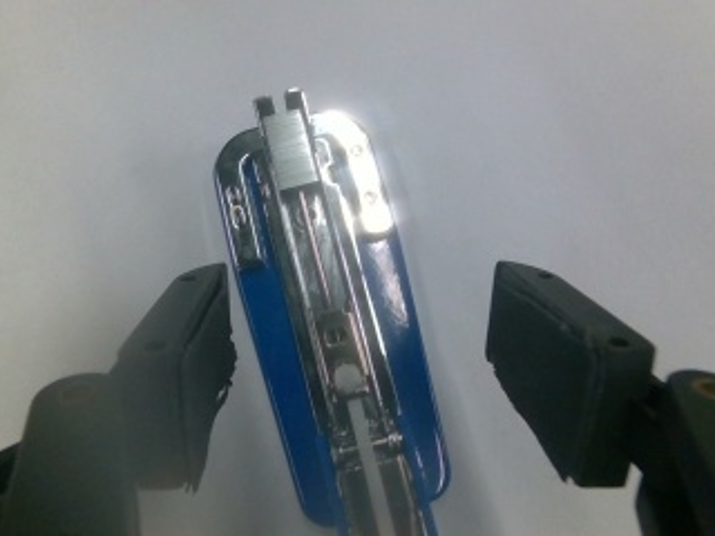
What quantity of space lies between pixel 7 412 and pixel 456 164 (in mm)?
180

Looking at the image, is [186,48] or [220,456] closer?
[220,456]

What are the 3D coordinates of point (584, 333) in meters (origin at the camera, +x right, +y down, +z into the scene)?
(0.034, 0.010, 0.076)

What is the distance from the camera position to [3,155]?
0.173 meters

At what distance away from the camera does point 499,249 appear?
0.565 feet

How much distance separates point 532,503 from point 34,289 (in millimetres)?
184

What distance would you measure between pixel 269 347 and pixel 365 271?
39 mm

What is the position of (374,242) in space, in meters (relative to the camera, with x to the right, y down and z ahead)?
(0.005, -0.008, 0.156)

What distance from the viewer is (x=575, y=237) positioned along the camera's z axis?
174 millimetres

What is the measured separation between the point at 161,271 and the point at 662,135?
0.185 meters

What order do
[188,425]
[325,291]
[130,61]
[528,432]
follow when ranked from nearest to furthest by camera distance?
1. [188,425]
2. [325,291]
3. [528,432]
4. [130,61]

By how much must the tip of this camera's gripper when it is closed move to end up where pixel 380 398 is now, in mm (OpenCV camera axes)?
(7, 27, 20)

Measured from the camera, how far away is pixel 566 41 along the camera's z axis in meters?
0.188

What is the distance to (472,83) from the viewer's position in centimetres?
18.4

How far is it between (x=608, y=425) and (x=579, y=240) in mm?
112

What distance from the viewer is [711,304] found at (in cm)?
17.1

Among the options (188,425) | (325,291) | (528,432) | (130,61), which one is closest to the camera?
(188,425)

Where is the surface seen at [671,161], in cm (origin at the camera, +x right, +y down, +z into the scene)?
(11.0, -3.7, 18.0)

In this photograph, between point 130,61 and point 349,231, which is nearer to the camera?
point 349,231

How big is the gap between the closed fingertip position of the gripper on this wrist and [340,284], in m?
0.027

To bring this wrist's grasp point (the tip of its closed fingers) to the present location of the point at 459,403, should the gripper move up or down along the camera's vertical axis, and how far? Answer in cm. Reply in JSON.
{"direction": "down", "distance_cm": 3.6}

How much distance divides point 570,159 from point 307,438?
0.435 feet

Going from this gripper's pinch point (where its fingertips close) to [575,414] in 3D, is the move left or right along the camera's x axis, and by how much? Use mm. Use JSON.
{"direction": "right", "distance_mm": 34}

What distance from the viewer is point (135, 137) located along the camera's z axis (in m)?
0.176

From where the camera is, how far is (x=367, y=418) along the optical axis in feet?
0.428

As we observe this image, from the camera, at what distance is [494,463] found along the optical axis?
0.158 metres

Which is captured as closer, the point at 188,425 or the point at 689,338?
the point at 188,425
